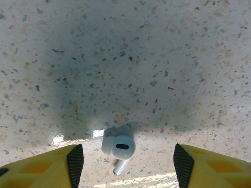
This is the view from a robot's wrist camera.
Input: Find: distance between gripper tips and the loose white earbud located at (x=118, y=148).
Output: My estimate: 6 millimetres.
